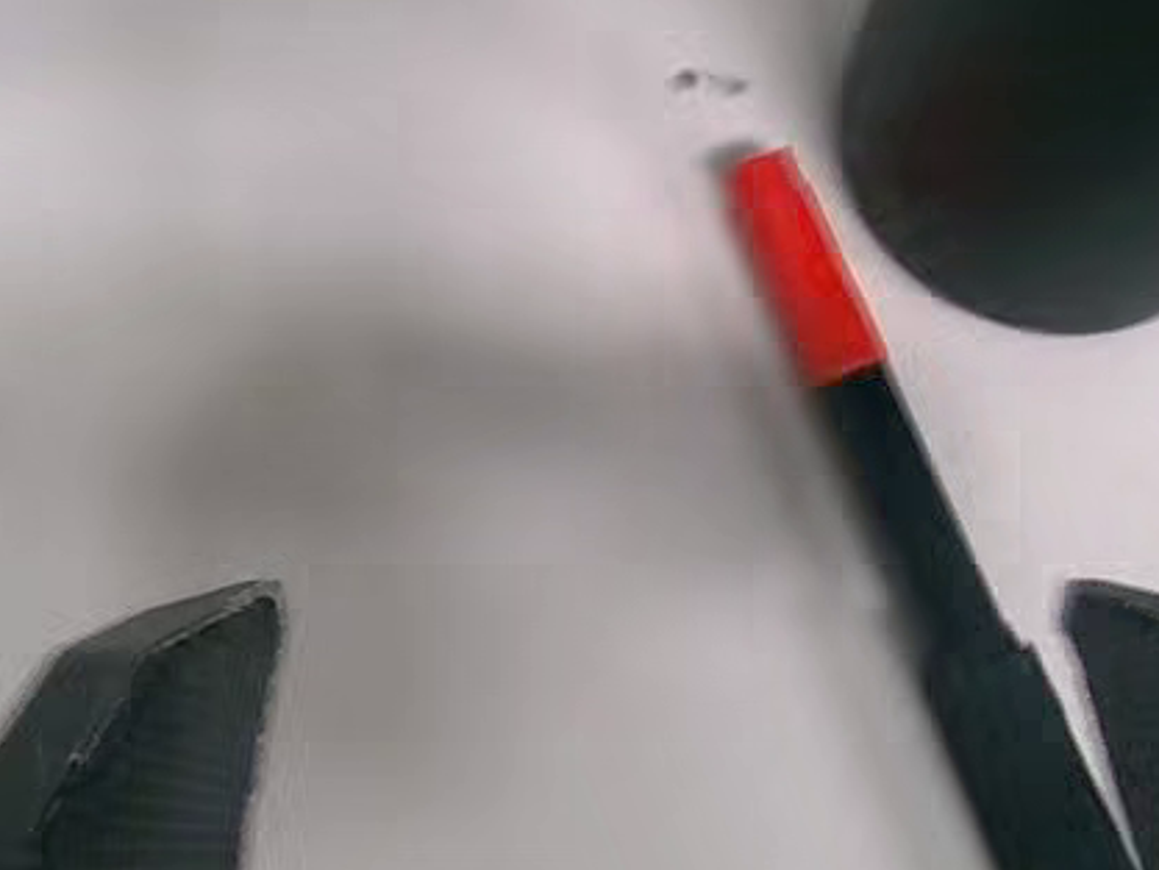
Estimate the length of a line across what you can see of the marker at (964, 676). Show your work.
True span ≈ 1.3 cm
Endpoints: (926, 694), (1027, 648)
Span in pixels = √((1027 - 926)² + (694 - 648)²) = 111 px
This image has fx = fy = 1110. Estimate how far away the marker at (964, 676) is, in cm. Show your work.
Distance = focal length · true span / span in pixels = 1110 · 1.3 / 111 = 13.0 cm
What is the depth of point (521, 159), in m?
0.155
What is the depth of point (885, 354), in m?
0.148
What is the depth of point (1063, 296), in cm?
14.1
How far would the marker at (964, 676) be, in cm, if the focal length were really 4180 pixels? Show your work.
Distance = focal length · true span / span in pixels = 4180 · 1.3 / 111 = 49.0 cm
